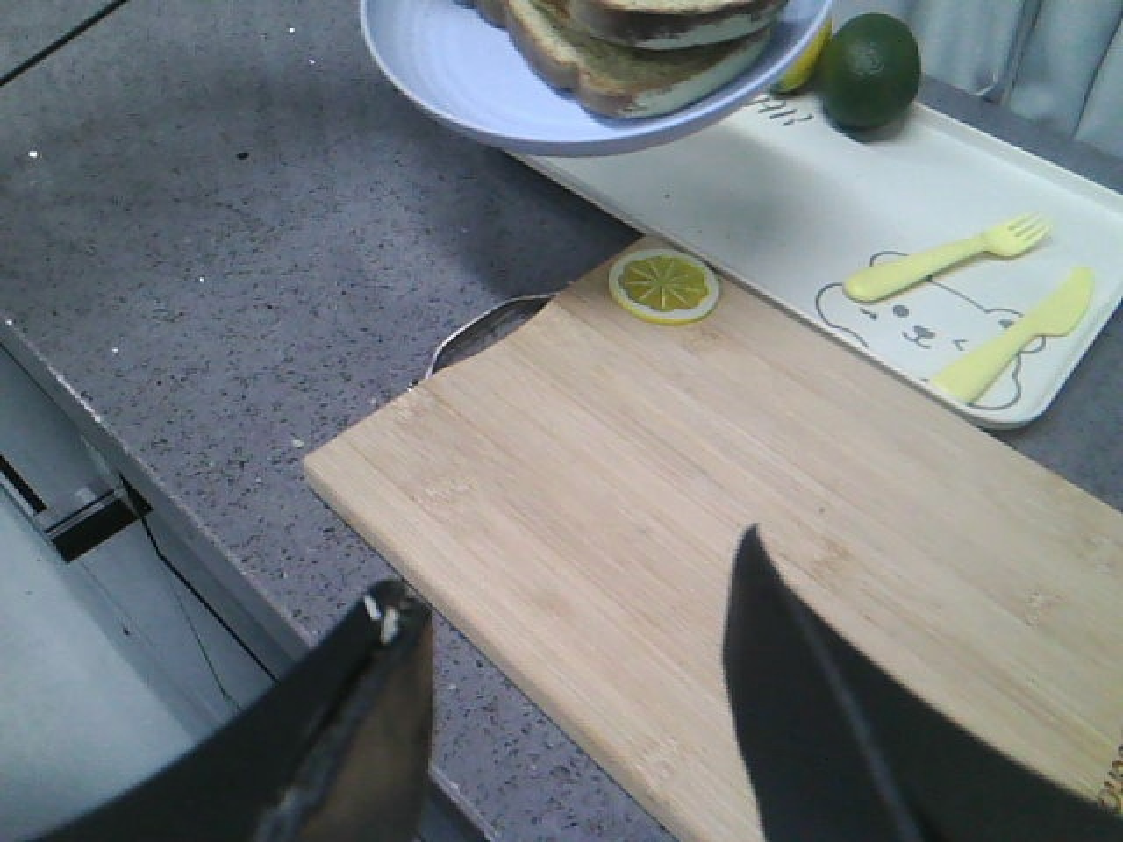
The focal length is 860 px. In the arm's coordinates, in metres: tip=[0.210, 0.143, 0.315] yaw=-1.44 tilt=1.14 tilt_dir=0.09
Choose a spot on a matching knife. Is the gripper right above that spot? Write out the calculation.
Matching knife: pixel (1016, 335)
Going straight down, the gripper lands: below the picture
Gap right in the picture ≈ 0.261 m
Gap up in the picture ≈ 0.298 m
Picture right, in the arm's axes = (cos(yaw), sin(yaw)) = (cos(-1.44), sin(-1.44)) = (0.130, -0.991)
Picture up, in the arm's axes = (-sin(yaw), cos(yaw)) = (0.991, 0.130)
Move = gap right × picture right + gap up × picture up = 0.261 × (0.130, -0.991) + 0.298 × (0.991, 0.130) = (0.329, -0.220) m
Goal = tip + move = (0.210, 0.143) + (0.329, -0.220) = (0.539, -0.077) m
Length of the move = √(0.329² + (-0.220)²) = 0.396 m
Lined up (within 0.02 m)? 0.396 ≥ 0.02, so no
